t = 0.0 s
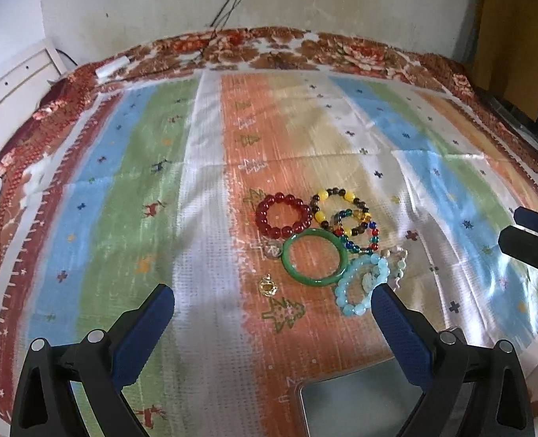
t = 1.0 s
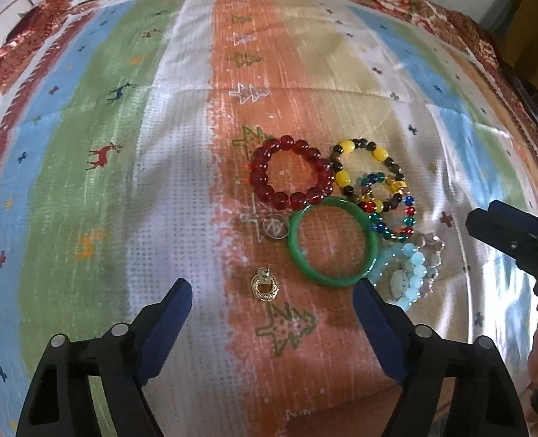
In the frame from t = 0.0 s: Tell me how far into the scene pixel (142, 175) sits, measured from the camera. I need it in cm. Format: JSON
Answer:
{"value_cm": 32.9}
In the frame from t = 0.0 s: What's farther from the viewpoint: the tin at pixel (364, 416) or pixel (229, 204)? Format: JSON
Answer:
{"value": "pixel (229, 204)"}
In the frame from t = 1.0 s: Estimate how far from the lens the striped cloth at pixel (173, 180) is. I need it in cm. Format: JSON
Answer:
{"value_cm": 17.5}
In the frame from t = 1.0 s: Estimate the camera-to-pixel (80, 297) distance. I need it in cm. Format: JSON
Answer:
{"value_cm": 12.9}
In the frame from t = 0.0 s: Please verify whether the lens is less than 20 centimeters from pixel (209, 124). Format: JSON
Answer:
{"value": false}
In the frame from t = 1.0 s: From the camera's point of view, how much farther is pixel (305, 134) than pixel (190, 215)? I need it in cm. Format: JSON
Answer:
{"value_cm": 4.7}
